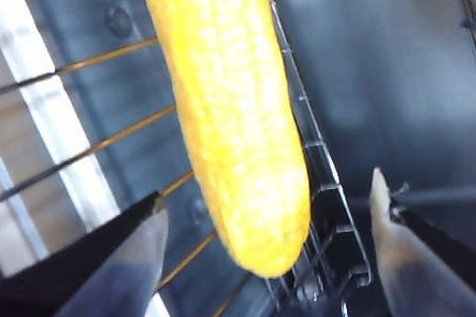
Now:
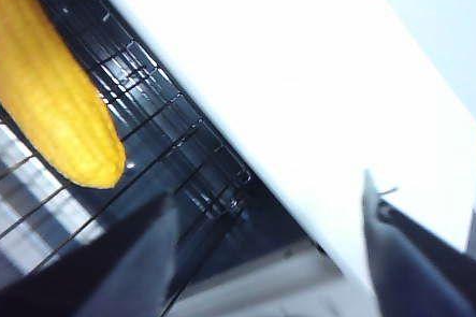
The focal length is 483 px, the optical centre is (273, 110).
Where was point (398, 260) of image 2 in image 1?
on the gripper
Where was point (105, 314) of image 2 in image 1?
on the gripper
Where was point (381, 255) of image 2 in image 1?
on the gripper
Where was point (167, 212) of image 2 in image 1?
on the gripper
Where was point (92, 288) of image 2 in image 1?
on the gripper
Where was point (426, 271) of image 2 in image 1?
on the gripper
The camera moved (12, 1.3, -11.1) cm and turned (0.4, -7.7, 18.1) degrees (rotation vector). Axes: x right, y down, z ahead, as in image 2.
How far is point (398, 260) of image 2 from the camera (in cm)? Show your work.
Match in image 1: it moves with the camera, so can't triangulate
Estimated depth ≈ 8.7 cm
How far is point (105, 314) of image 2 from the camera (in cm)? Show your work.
Match in image 1: it moves with the camera, so can't triangulate
Estimated depth ≈ 5.5 cm
